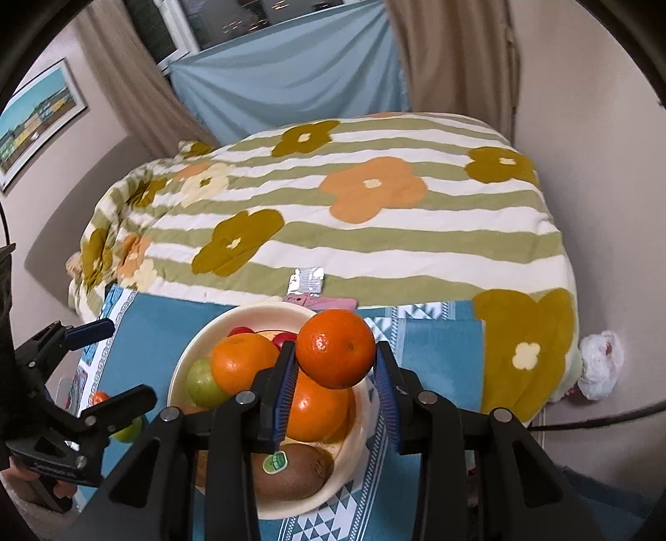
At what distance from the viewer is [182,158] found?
134.1cm

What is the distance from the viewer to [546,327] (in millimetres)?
314

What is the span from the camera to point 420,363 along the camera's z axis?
0.199 m

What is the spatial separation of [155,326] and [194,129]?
1536 mm

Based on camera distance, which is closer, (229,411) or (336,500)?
(229,411)

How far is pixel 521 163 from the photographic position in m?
0.561

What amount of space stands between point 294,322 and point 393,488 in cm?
17.3

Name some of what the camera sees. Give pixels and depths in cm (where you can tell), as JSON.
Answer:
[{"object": "white plastic bag", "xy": [601, 365]}, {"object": "kiwi", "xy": [300, 473], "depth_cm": 13.4}, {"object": "cream bowl", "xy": [183, 375]}]

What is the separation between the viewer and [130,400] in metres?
0.096

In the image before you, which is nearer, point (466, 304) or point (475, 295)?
point (466, 304)

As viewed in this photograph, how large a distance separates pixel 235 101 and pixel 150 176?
2.162 feet

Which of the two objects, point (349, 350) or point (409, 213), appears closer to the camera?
point (349, 350)

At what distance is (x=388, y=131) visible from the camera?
803 millimetres

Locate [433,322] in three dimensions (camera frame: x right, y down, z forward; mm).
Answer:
(92, 47, 219)

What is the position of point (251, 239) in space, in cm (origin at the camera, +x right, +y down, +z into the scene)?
(-21.6, -8.3, 65.4)

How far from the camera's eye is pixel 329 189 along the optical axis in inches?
27.25

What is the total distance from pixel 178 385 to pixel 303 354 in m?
0.200

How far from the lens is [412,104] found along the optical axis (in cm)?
100.7
